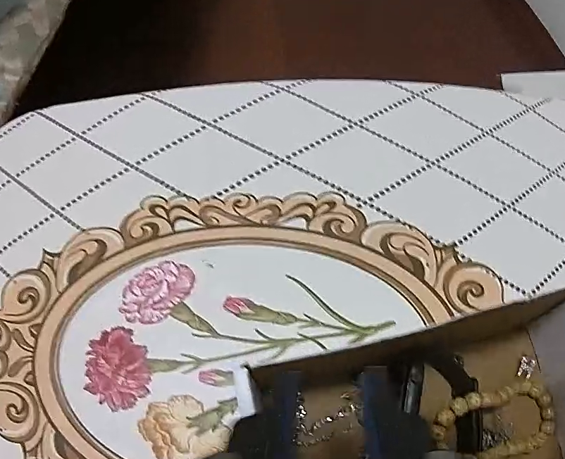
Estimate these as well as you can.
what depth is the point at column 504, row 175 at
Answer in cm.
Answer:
28.9
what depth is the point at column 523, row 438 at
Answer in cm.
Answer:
20.1
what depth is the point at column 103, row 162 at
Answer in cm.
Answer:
29.5
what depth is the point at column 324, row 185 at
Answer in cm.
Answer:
28.3
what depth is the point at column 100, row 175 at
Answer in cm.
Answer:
28.9
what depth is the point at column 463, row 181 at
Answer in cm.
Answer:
28.6
